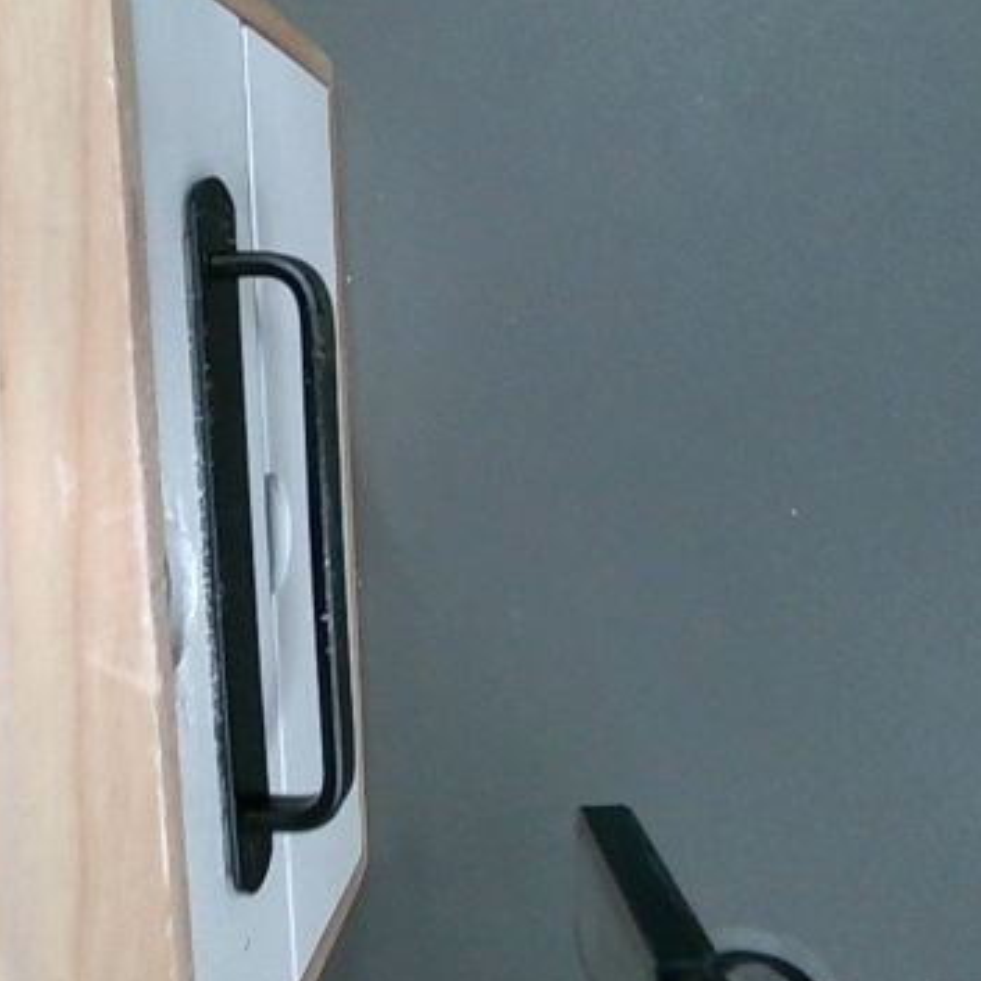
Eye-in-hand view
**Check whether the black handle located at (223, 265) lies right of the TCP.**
no

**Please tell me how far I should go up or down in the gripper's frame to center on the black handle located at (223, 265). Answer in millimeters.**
It's 107 mm up in the gripper's frame.

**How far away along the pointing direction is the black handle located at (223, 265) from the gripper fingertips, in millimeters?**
136 mm in the pointing direction.

